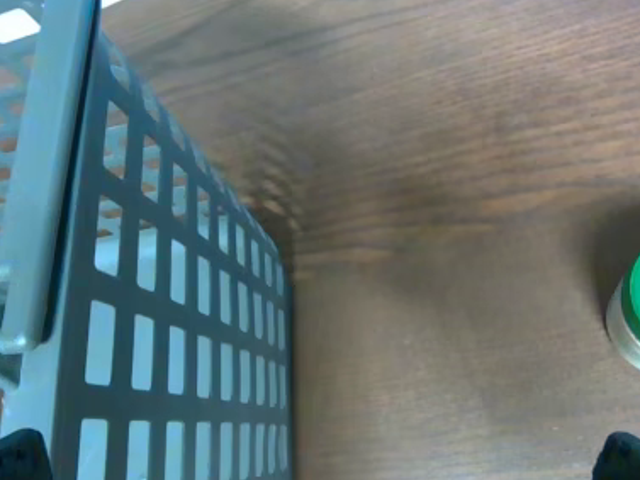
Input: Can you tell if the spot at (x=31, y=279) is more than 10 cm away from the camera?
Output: Yes.
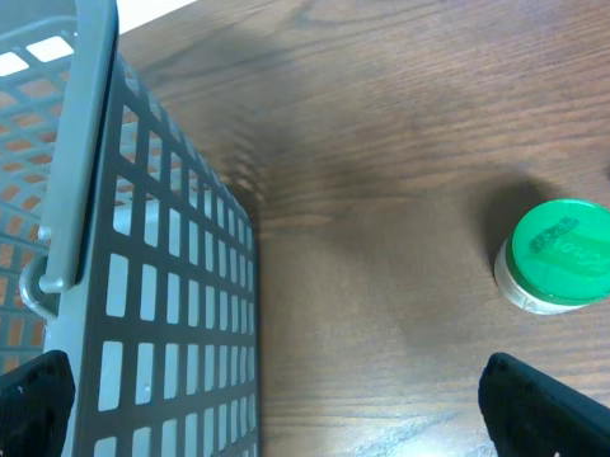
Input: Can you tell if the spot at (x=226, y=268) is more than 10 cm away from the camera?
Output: Yes.
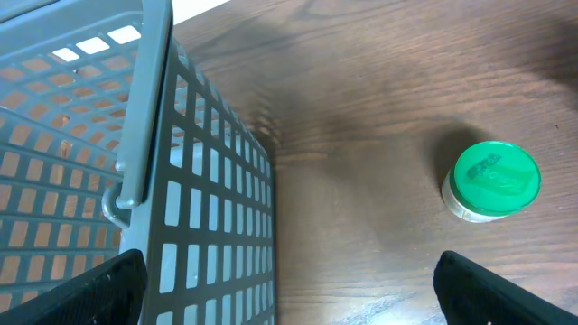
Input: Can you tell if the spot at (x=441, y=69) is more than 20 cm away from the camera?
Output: Yes.
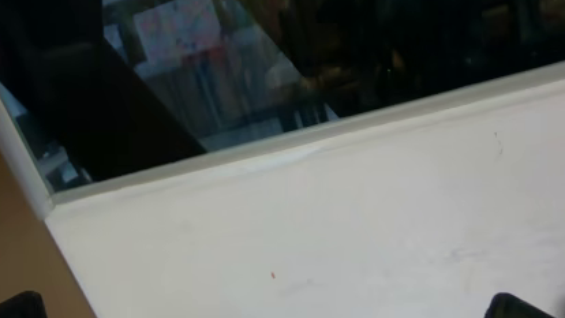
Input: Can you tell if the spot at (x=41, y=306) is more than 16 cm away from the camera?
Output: No.
